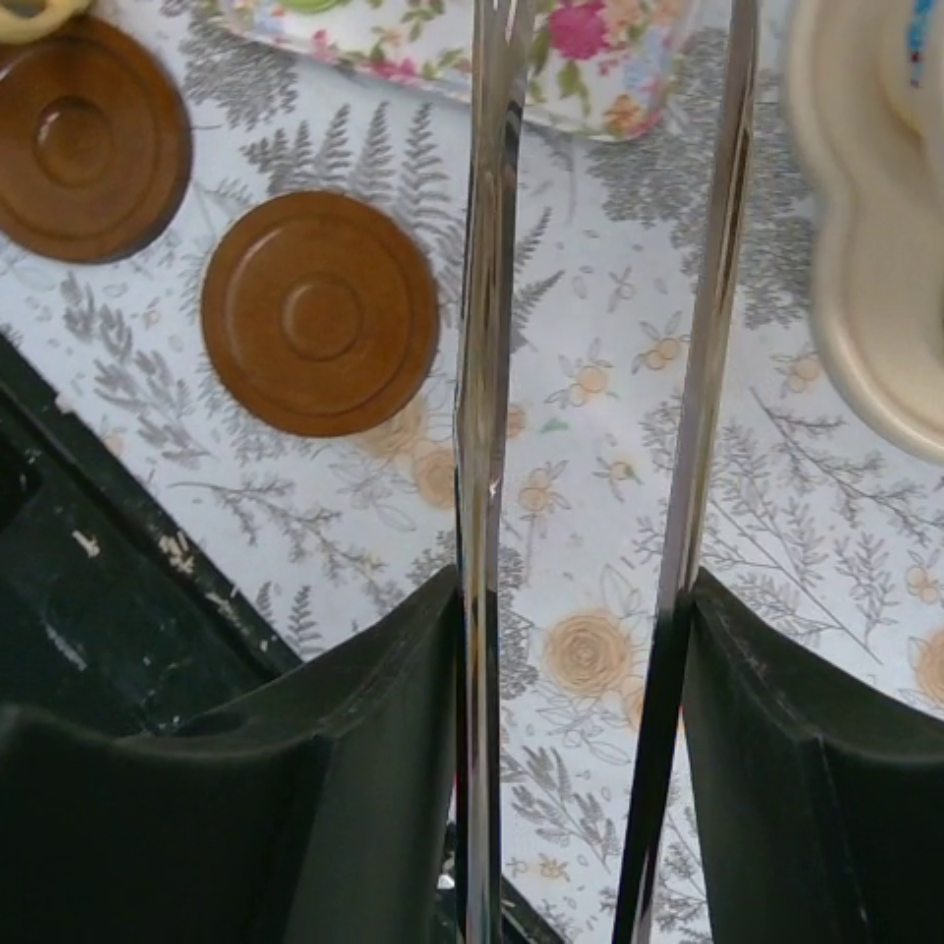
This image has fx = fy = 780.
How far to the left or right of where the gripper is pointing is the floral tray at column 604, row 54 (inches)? Should be 0.4 in to the right.
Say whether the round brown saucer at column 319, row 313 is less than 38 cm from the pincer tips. Yes.
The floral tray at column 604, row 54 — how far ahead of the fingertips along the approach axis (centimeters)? That'd be 27.2 cm.
